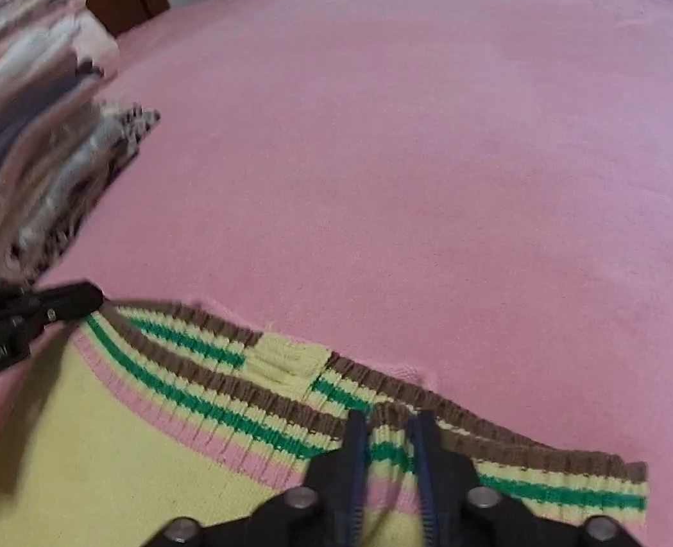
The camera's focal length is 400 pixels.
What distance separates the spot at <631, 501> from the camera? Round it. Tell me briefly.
The range from the camera to the spot at <631, 501> is 9 cm.

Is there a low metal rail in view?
No.

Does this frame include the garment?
Yes.

